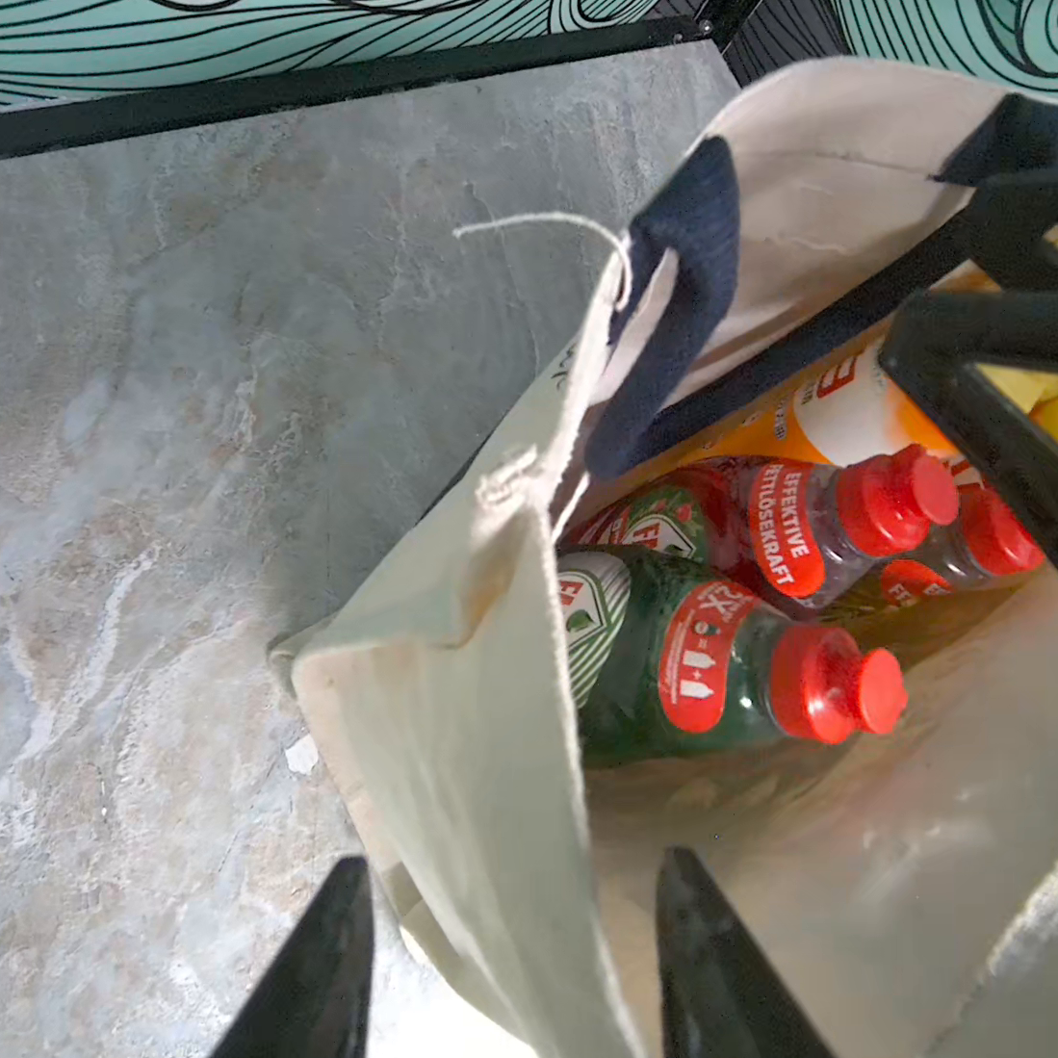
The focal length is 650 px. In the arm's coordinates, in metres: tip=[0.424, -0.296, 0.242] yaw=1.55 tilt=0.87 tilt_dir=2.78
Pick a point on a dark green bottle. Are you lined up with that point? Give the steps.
Dark green bottle: at (699, 673)
Spot straight below the gripper: (326, 790)
Error right in the picture ~ 0.095 m
Error up in the picture ~ 0.037 m
Picture right, in the arm's axes = (cos(yaw), sin(yaw)) = (cos(1.55), sin(1.55)) = (0.021, 1.000)
Picture up, in the arm's axes = (-sin(yaw), cos(yaw)) = (-1.000, 0.021)
Move = error right * picture right + error up * picture up = 0.095 * (0.021, 1.000) + 0.037 * (-1.000, 0.021) = (-0.035, 0.096) m
New position = tip + move = (0.424, -0.296) + (-0.035, 0.096) = (0.389, -0.200) m
Length of the move = sqrt((-0.035)**2 + 0.096**2) = 0.102 m
Lined up (within 0.02 m)? 0.102 >= 0.02, so no
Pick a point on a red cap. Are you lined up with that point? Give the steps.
Red cap: at (834, 689)
Spot straight below the gripper: (326, 790)
Error right in the picture ~ 0.116 m
Error up in the picture ~ 0.029 m
Picture right, in the arm's axes = (cos(yaw), sin(yaw)) = (cos(1.55), sin(1.55)) = (0.021, 1.000)
Picture up, in the arm's axes = (-sin(yaw), cos(yaw)) = (-1.000, 0.021)
Move = error right * picture right + error up * picture up = 0.116 * (0.021, 1.000) + 0.029 * (-1.000, 0.021) = (-0.027, 0.117) m
New position = tip + move = (0.424, -0.296) + (-0.027, 0.117) = (0.397, -0.179) m
Length of the move = sqrt((-0.027)**2 + 0.117**2) = 0.120 m
Lined up (within 0.02 m)? 0.120 >= 0.02, so no
